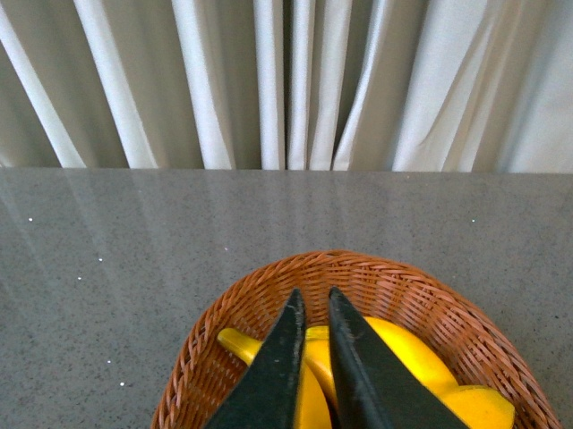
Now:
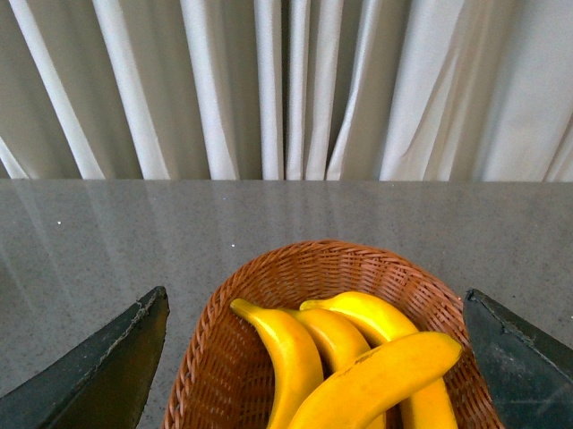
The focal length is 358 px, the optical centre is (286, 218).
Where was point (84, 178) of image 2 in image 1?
[63, 166]
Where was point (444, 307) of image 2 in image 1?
[483, 342]
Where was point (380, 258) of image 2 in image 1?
[400, 275]
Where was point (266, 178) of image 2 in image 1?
[265, 167]
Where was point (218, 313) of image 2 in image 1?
[202, 348]
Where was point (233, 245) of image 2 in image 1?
[226, 248]
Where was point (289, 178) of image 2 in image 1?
[291, 167]
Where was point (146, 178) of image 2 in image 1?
[131, 167]
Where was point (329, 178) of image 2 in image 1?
[337, 168]
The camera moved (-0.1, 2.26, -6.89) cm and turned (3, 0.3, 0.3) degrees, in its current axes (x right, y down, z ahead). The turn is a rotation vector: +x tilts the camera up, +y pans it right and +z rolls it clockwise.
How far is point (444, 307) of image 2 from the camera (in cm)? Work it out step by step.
Same point in image 1: (483, 342)
Lens distortion: small
With the camera's turn undone = (483, 342) rotated by (-3, -0.3, -0.3) degrees = (485, 362)
Parallax in y = 362 - 307 = 55 px
Pixels from centre = 362 - 218 = 144 px
Depth = (focal length * move down - pixels from centre * move ahead) / parallax = (358 * 2.26 - 144 * (-6.89)) / 55 = (809.08 - (-992.16)) / 55 = 1801.24 / 55 = 32.7 cm
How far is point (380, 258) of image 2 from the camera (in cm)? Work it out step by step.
Same point in image 1: (400, 275)
Lens distortion: small
With the camera's turn undone = (400, 275) rotated by (-3, -0.3, -0.3) degrees = (399, 294)
Parallax in y = 294 - 258 = 36 px
Pixels from centre = 294 - 218 = 76 px
Depth = (focal length * move down - pixels from centre * move ahead) / parallax = (358 * 2.26 - 76 * (-6.89)) / 36 = (809.08 - (-523.64)) / 36 = 1332.72 / 36 = 37.0 cm
